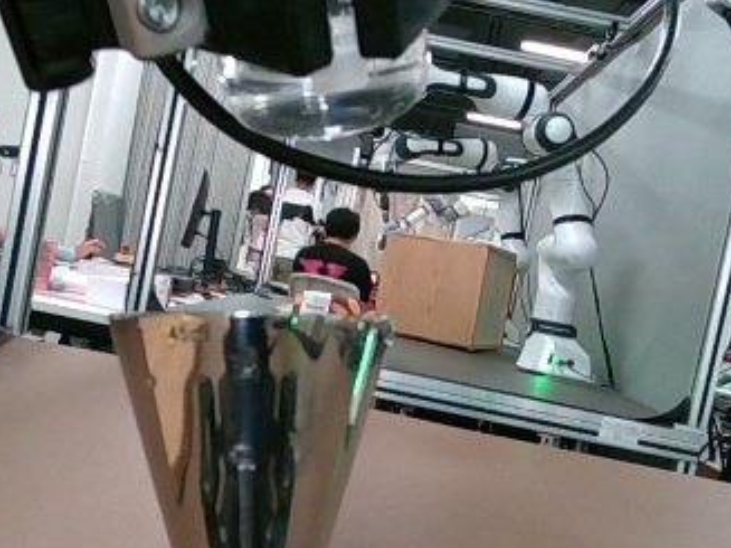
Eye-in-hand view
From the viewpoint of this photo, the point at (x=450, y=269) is 8.9 ft away.
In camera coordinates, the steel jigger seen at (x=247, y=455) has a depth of 0.4 ft.
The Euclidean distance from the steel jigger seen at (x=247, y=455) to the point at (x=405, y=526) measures 1.8 ft.
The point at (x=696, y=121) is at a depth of 7.2 ft.
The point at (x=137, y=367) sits 0.4 ft from the camera.
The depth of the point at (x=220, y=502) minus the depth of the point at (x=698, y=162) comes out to -6.5 ft.
